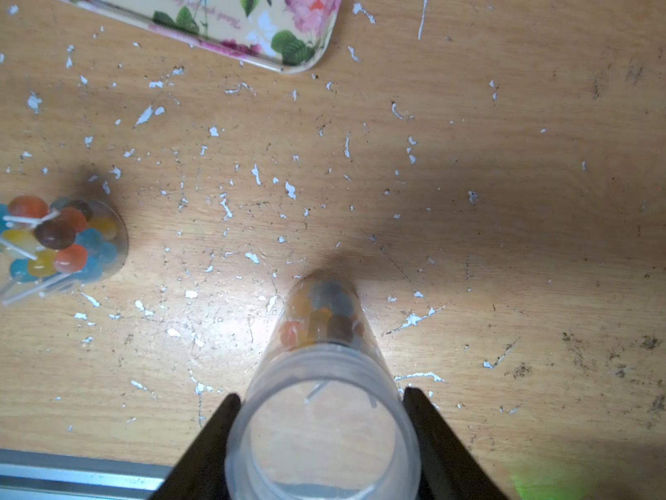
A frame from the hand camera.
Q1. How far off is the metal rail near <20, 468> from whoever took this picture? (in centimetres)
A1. 19.1 cm

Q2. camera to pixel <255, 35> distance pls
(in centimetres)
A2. 17.1 cm

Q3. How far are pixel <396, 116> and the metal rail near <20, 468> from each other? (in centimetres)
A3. 35.3 cm

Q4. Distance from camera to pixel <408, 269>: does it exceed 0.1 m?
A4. Yes

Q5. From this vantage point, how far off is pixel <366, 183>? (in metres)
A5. 0.186 m

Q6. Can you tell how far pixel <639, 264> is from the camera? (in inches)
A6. 7.9 in

